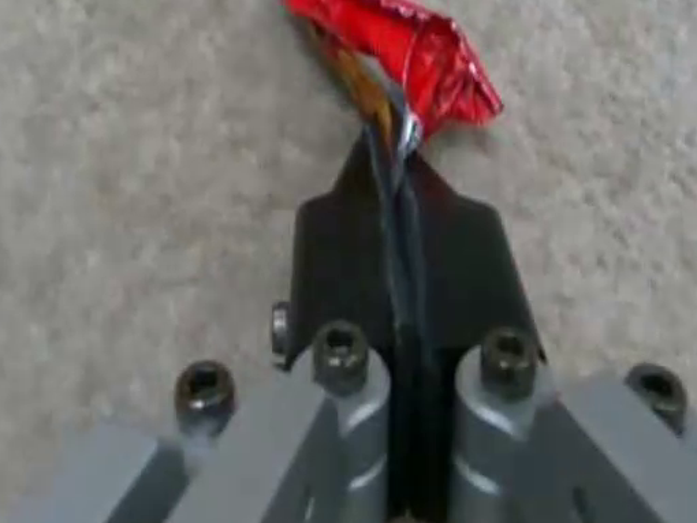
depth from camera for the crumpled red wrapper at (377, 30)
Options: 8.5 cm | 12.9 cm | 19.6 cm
12.9 cm
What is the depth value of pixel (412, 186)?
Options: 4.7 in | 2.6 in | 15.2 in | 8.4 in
4.7 in
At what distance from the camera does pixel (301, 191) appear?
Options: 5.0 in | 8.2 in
5.0 in
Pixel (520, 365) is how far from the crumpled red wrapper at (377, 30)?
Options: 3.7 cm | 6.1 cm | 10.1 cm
6.1 cm
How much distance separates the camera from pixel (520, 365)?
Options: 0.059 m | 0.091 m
0.091 m
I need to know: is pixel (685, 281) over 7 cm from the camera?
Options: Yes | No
Yes
